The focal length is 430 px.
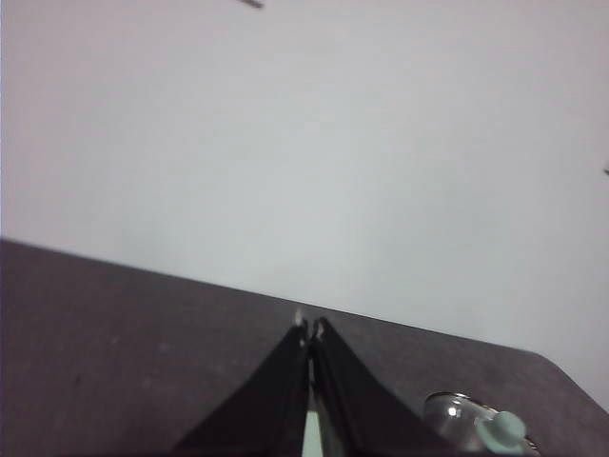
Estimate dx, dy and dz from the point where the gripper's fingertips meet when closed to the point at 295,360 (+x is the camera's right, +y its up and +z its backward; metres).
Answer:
(-0.005, 0.001, 0.028)

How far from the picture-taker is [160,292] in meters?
0.705

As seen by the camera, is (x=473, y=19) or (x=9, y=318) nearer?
(x=9, y=318)

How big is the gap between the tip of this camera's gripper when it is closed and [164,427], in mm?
439

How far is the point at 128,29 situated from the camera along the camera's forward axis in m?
0.610

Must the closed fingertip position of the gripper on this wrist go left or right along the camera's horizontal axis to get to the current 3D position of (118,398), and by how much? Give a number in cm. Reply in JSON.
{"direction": "left", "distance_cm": 22.0}

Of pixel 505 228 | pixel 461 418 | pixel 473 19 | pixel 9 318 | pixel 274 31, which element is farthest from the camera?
pixel 505 228

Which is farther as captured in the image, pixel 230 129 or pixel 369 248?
pixel 369 248

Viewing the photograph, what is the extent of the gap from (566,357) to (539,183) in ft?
1.727

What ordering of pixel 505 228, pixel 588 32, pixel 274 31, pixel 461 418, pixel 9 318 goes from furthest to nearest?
pixel 505 228 → pixel 588 32 → pixel 274 31 → pixel 9 318 → pixel 461 418

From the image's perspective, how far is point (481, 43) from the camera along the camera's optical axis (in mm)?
744

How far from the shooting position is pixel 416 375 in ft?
2.570

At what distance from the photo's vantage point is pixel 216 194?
2.396 ft

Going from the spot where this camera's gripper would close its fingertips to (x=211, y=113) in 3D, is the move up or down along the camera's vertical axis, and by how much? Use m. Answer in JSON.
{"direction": "up", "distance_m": 0.210}

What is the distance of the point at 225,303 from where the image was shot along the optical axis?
2.463 feet

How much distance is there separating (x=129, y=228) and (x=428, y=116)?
55.0cm

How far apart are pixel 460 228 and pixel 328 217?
0.289m

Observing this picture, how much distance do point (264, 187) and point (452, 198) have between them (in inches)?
14.82

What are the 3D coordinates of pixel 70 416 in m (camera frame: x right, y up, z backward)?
(-0.250, -0.195, -0.450)

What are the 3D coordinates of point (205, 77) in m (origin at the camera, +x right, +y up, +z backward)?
(-0.162, 0.230, -0.659)

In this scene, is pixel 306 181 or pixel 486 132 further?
pixel 486 132

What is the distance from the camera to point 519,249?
3.132 ft

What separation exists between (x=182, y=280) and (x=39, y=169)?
0.911 ft

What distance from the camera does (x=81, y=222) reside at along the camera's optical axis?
0.693 meters

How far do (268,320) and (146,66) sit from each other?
0.449m

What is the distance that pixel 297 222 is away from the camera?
790mm

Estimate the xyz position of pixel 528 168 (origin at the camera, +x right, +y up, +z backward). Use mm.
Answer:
(434, 122, -871)
